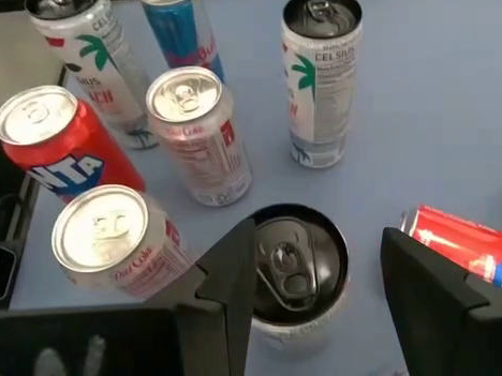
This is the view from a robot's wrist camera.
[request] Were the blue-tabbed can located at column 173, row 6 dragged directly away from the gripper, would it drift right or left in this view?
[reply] left
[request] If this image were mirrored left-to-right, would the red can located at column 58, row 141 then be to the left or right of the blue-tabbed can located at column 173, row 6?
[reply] right
